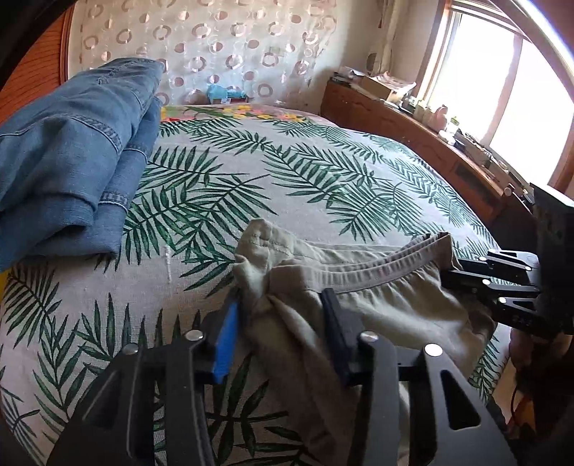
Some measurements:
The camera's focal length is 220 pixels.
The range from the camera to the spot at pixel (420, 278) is 15.4 cm.
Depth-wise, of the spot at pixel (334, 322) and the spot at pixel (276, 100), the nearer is the spot at pixel (334, 322).
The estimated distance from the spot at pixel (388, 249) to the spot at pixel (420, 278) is 4.1 cm.
